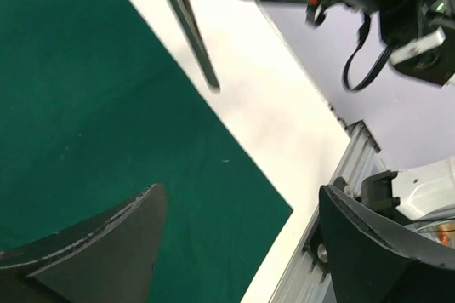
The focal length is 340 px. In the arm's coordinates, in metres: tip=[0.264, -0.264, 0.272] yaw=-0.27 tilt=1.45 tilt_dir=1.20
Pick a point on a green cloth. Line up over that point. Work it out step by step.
Green cloth: pixel (94, 118)
Going straight down, the gripper lands at: (76, 267)
Error right in the image ≈ -0.025 m, ignoring height (the point only appears right of the landing spot because of the viewpoint)
Error up in the image ≈ 0.160 m
Image right, in the arm's axes = (cos(yaw), sin(yaw)) = (cos(-0.27), sin(-0.27)) = (0.964, -0.267)
Image up, in the arm's axes = (-sin(yaw), cos(yaw)) = (0.267, 0.964)
Move = error right × image right + error up × image up = -0.025 × (0.964, -0.267) + 0.160 × (0.267, 0.964) = (0.019, 0.161) m
Goal = tip + move = (0.264, -0.264) + (0.019, 0.161) = (0.283, -0.103) m
Length of the move = √(0.019² + 0.161²) = 0.162 m
Lined up to begin with (within 0.02 m)? 0.162 ≥ 0.02, so no
